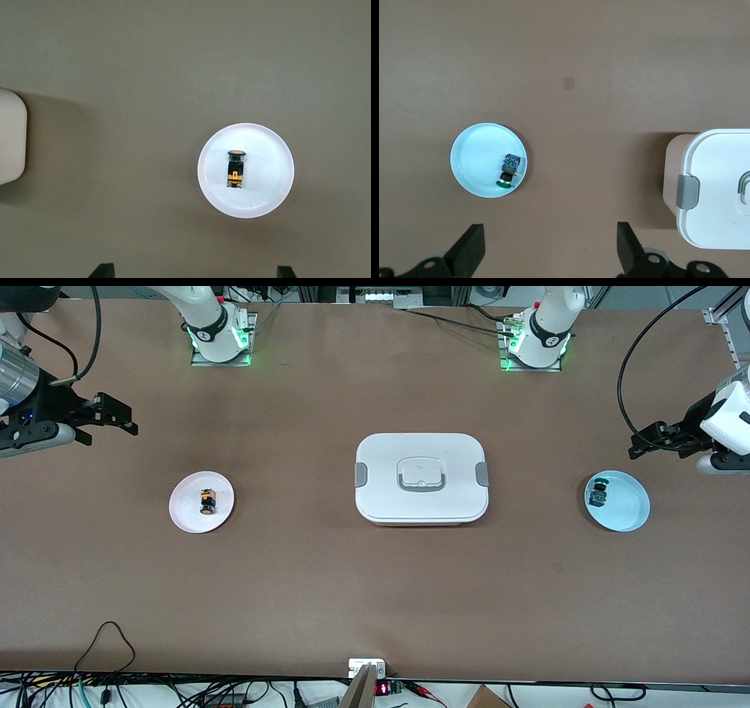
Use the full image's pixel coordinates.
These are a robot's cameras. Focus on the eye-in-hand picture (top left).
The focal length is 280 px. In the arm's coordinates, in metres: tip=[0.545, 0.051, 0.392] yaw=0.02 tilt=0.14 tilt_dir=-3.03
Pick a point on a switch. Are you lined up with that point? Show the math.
Switch: pixel (234, 168)
Going straight down, the gripper lands at: (235, 179)
Gap right in the image ≈ -0.002 m
Gap up in the image ≈ 0.021 m
Image right, in the arm's axes = (cos(yaw), sin(yaw)) = (cos(0.02), sin(0.02)) = (1.000, 0.020)
Image up, in the arm's axes = (-sin(yaw), cos(yaw)) = (-0.020, 1.000)
Move = gap right × image right + gap up × image up = -0.002 × (1.000, 0.020) + 0.021 × (-0.020, 1.000) = (-0.002, 0.021) m
Target = tip + move = (0.545, 0.051) + (-0.002, 0.021) = (0.543, 0.072) m
Length of the move = √((-0.002)² + 0.021²) = 0.021 m
Lined up (within 0.02 m)? 0.021 ≥ 0.02, so no
